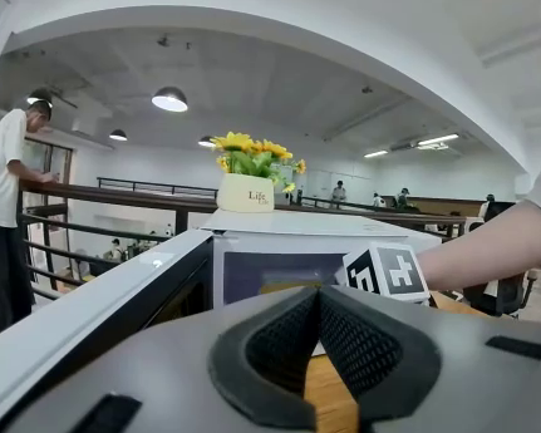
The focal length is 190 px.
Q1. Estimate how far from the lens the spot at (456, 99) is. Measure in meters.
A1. 1.09 m

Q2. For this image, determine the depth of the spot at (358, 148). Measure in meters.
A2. 4.57 m

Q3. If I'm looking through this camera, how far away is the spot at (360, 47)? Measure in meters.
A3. 0.91 m

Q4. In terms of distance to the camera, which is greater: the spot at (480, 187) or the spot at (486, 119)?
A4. the spot at (480, 187)

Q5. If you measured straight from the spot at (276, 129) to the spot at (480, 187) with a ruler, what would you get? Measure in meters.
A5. 5.38 m

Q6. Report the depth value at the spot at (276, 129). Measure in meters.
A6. 4.66 m

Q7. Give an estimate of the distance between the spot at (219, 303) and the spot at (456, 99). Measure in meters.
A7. 2.43 m

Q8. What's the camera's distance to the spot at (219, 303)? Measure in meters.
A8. 0.26 m

